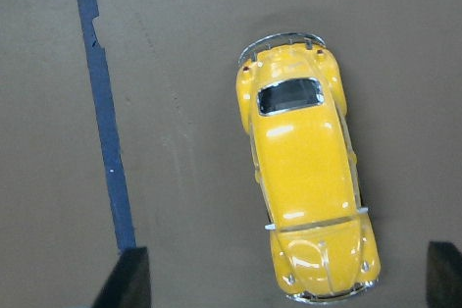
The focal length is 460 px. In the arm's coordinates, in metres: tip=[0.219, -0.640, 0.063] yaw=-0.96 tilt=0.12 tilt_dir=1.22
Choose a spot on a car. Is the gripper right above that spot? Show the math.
Car: at (289, 85)
Spot straight below the gripper: (285, 231)
Gap right in the picture ≈ 0.003 m
Gap up in the picture ≈ 0.060 m
Picture right, in the arm's axes = (cos(yaw), sin(yaw)) = (cos(-0.96), sin(-0.96)) = (0.574, -0.819)
Picture up, in the arm's axes = (-sin(yaw), cos(yaw)) = (0.819, 0.574)
Move = gap right × picture right + gap up × picture up = 0.003 × (0.574, -0.819) + 0.060 × (0.819, 0.574) = (0.051, 0.032) m
Target = tip + move = (0.219, -0.640) + (0.051, 0.032) = (0.270, -0.608) m
Length of the move = √(0.051² + 0.032²) = 0.060 m
Lined up (within 0.02 m)? 0.060 ≥ 0.02, so no
